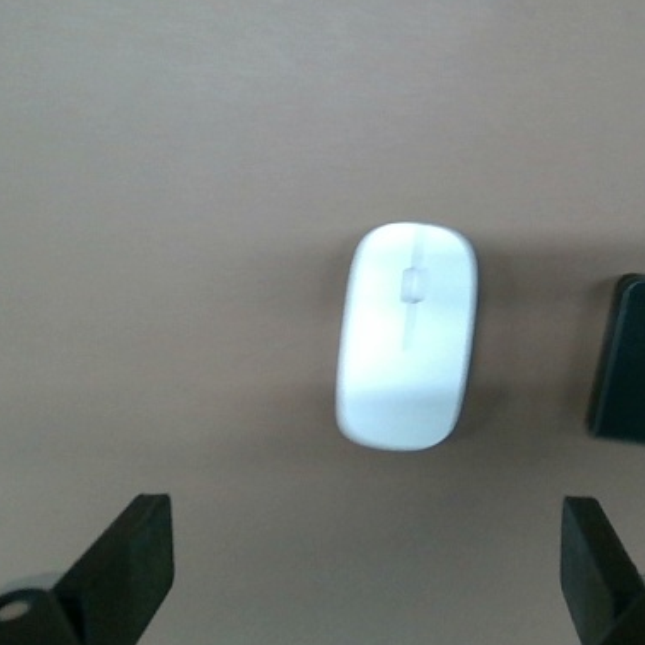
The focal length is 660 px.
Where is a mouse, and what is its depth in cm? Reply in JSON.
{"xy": [410, 304], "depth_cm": 31.0}
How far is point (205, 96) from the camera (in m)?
0.306
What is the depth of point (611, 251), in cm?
32.5
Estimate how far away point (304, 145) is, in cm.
31.2
